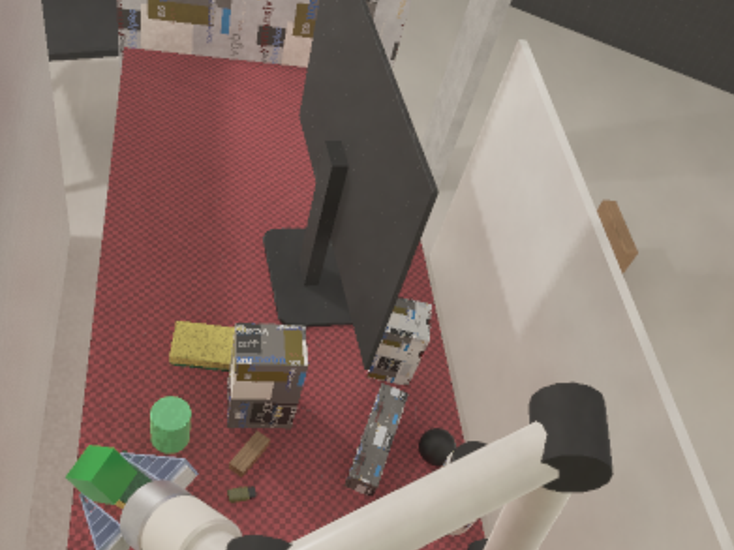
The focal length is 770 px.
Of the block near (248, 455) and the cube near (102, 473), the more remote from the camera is the block.
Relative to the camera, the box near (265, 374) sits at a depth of 1.030 meters.
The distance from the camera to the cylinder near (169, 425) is 1.036 meters.
